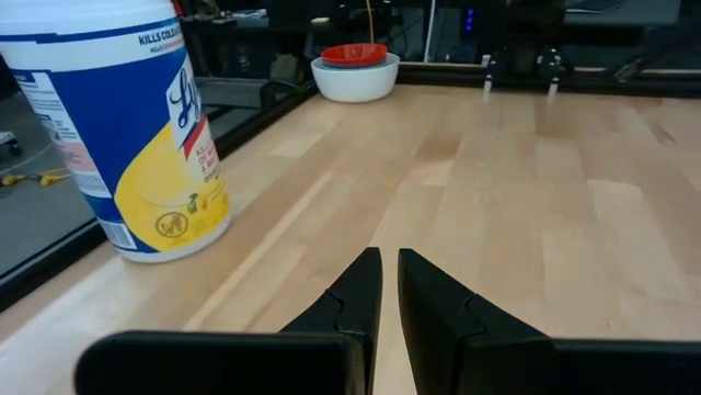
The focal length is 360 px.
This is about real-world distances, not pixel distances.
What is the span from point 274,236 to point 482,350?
0.959 ft

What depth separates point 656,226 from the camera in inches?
12.18

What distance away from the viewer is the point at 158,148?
25.7cm

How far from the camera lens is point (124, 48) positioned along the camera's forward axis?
0.220m

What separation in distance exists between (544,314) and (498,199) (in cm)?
14.2

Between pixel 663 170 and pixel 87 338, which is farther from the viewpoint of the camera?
pixel 663 170

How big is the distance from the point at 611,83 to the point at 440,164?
39.6cm

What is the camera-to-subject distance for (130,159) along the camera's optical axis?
9.89 inches

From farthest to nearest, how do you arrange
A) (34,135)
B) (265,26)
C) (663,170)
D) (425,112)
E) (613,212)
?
(34,135) > (265,26) > (425,112) > (663,170) > (613,212)

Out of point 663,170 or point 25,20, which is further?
point 663,170

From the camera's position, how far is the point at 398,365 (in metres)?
0.217

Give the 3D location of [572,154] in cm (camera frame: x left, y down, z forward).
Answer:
(-26.7, -5.7, 42.9)

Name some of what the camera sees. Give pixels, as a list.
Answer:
- red bowl (353, 53)

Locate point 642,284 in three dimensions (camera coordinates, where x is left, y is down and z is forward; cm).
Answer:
(-21.2, 6.1, 25.7)

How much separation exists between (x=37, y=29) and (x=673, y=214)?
501 mm

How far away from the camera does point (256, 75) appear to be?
3.986 meters

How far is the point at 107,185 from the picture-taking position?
10.18 inches

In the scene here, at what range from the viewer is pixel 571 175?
38.8 cm
